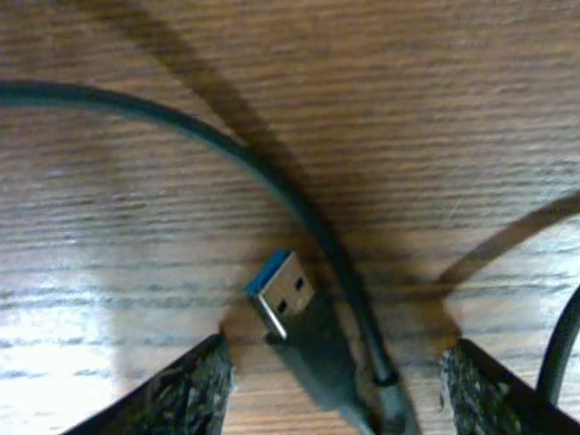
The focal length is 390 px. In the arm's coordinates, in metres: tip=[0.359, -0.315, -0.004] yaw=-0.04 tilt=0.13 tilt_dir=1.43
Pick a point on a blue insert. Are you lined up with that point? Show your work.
Blue insert: at (270, 271)
Where the gripper would land: (343, 357)
Gap right in the picture ~ -0.015 m
Gap up in the picture ~ 0.024 m
Picture right, in the arm's axes = (cos(yaw), sin(yaw)) = (cos(-0.04), sin(-0.04)) = (0.999, -0.040)
Picture up, in the arm's axes = (-sin(yaw), cos(yaw)) = (0.040, 0.999)
Move = gap right * picture right + gap up * picture up = -0.015 * (0.999, -0.040) + 0.024 * (0.040, 0.999) = (-0.014, 0.025) m
New position = tip + move = (0.359, -0.315) + (-0.014, 0.025) = (0.345, -0.290) m
Distance to move = sqrt((-0.014)**2 + 0.025**2) = 0.029 m
Lined up (within 0.02 m)? 0.029 >= 0.02, so no
